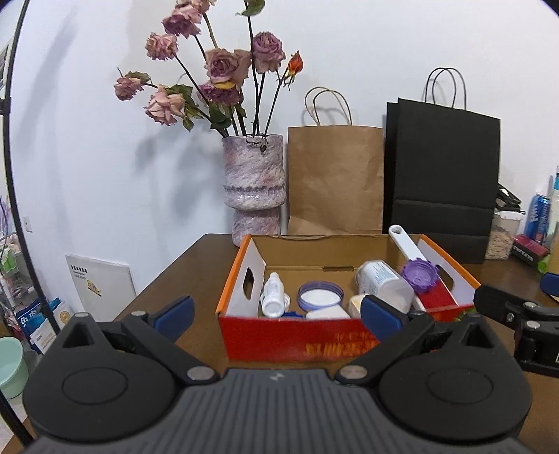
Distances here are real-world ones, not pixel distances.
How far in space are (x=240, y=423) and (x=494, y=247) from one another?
0.66 m

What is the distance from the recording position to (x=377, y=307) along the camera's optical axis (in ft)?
0.39

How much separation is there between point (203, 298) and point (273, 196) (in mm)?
240

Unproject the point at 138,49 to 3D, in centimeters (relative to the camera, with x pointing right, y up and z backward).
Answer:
(-40.5, 53.3, -53.3)

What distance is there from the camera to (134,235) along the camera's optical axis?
0.75 m

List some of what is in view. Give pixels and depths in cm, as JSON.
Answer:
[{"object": "red-and-orange cardboard box", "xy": [297, 341], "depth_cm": 25.1}]

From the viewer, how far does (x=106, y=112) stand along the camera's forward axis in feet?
2.03

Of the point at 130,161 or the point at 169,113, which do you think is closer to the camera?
the point at 169,113

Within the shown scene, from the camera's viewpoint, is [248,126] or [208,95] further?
[248,126]

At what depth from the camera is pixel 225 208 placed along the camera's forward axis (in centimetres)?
66.2

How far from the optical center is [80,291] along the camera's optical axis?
36.20 inches

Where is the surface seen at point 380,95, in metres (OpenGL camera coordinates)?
(0.230, 0.311, -0.496)

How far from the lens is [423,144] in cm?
42.5

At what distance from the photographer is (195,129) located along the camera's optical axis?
601mm

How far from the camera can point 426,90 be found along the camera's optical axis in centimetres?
46.3

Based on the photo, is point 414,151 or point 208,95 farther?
point 414,151

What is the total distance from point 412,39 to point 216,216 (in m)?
0.68

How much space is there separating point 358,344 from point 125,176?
0.76 metres
